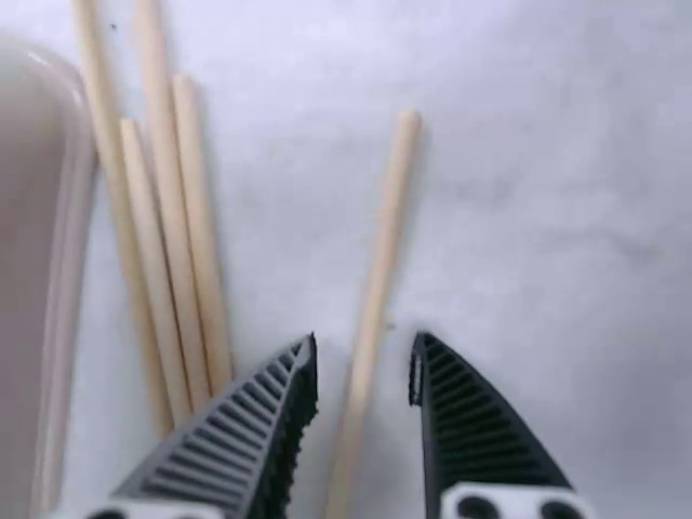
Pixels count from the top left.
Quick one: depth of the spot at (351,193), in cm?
12.8 cm
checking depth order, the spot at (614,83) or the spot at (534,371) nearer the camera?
the spot at (614,83)
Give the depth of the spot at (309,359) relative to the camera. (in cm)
11.8 cm
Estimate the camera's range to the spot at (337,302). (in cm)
13.6 cm
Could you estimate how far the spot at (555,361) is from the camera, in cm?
13.2 cm
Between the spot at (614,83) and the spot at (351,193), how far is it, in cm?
6.6 cm
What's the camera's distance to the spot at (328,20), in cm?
11.8 cm
